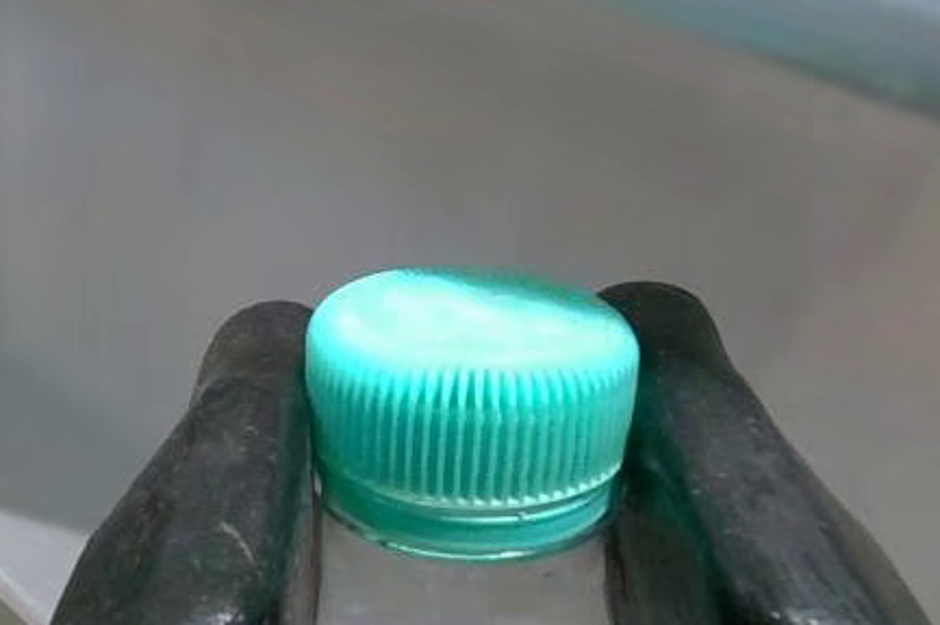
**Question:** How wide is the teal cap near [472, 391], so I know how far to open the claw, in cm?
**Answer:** 2.6 centimeters

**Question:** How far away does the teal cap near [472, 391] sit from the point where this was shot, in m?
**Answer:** 0.068 meters

